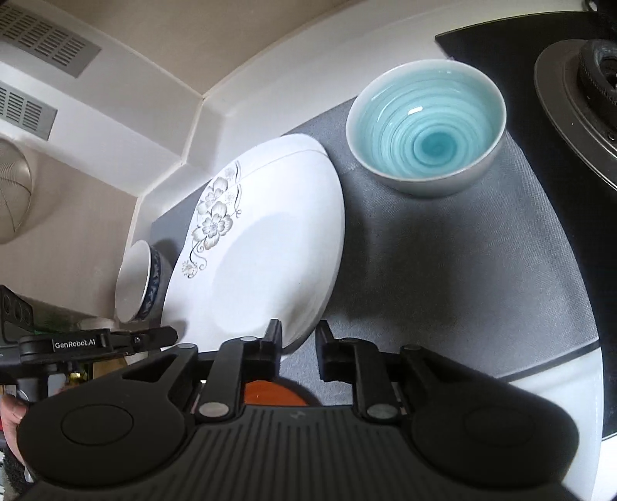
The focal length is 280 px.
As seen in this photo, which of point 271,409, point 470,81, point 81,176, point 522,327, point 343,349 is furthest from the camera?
point 81,176

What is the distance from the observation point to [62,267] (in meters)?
0.31

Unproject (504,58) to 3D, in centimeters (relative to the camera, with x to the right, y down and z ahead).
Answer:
(20.2, -19.6, 17.4)

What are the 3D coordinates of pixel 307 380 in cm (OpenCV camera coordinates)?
(0.6, 9.8, 21.2)

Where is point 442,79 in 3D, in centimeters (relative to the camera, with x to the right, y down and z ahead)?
(11.4, -14.3, 17.6)

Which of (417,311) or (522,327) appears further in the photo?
(417,311)

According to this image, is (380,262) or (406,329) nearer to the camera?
(406,329)

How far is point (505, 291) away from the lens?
0.478 ft

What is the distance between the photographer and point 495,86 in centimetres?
13.4

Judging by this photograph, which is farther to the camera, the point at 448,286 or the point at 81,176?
the point at 81,176

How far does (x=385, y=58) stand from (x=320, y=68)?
0.335ft

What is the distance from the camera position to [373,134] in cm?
21.4

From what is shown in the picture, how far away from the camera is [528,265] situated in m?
0.14

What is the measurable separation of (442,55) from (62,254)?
557 mm

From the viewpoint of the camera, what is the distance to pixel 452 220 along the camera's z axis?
0.594 feet

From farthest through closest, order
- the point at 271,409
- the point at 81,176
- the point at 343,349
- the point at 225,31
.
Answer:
the point at 81,176 > the point at 225,31 > the point at 343,349 > the point at 271,409

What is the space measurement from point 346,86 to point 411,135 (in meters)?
0.13

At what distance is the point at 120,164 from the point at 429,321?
1.488 feet

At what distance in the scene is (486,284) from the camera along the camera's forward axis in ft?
0.51

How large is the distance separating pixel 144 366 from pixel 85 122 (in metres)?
0.38

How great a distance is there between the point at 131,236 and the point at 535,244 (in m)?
0.52

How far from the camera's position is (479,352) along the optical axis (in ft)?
0.48

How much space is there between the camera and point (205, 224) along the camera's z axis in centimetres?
31.6
